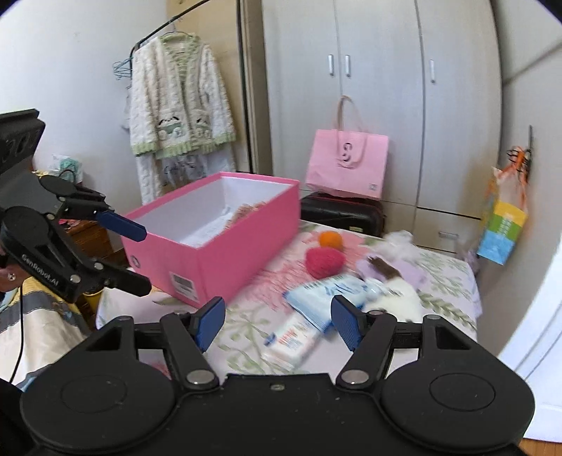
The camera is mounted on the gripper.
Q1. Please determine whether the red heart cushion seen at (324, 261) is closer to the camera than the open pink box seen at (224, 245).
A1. No.

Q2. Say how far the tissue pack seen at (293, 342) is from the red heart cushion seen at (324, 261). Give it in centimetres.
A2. roughly 15.8 cm

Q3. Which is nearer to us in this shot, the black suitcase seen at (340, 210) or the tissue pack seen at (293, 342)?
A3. The tissue pack is nearer.

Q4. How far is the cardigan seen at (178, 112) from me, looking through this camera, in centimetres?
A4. Roughly 106.1 cm from the viewpoint.

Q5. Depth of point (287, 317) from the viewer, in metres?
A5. Roughly 0.338 m.

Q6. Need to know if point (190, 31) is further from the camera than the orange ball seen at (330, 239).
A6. Yes.

